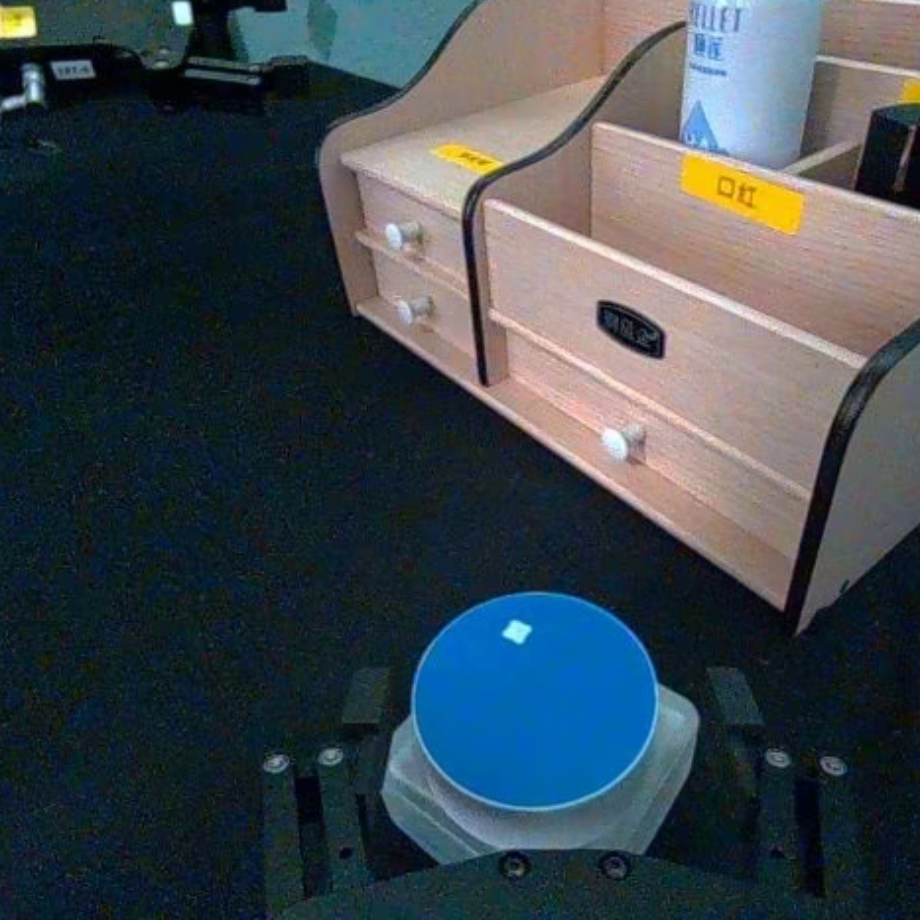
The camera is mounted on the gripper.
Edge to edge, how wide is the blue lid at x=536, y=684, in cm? 5.2
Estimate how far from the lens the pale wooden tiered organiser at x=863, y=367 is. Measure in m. 0.186
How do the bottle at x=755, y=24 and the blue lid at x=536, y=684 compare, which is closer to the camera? blue lid
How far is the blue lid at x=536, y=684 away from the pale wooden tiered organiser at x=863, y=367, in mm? 108
